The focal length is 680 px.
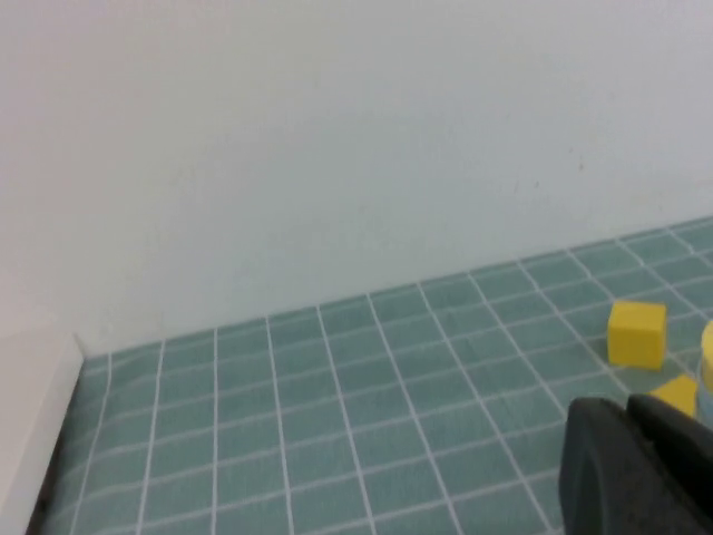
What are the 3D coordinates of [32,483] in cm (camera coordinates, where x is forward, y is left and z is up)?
(50.3, 24.0, -15.3)

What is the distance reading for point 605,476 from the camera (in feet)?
0.290

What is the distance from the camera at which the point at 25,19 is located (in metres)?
0.529

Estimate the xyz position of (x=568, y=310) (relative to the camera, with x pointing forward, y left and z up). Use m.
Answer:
(0.621, -0.191, -0.032)

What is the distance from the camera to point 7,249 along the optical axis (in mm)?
618

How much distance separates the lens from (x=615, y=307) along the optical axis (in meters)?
0.543

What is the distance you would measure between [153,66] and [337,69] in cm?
15.3

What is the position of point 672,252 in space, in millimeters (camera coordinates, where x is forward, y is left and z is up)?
(684, -312, 23)

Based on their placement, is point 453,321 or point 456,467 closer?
point 456,467

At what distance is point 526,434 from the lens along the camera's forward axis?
19.12 inches

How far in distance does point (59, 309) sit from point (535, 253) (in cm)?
48.4

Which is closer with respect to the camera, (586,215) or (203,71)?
(203,71)

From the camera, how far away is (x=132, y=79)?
1.853ft

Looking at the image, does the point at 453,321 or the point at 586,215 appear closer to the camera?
the point at 453,321

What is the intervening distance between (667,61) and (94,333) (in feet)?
2.013

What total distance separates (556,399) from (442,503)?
13.1 cm

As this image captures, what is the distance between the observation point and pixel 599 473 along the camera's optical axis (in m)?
0.091

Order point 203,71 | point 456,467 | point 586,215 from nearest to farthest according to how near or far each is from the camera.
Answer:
point 456,467 < point 203,71 < point 586,215

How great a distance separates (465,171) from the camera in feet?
2.176

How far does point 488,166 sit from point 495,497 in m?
0.341

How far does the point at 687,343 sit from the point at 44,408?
525 mm

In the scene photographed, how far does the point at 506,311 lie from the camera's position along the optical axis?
0.636m

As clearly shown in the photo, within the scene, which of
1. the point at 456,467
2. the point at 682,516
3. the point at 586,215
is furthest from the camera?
the point at 586,215
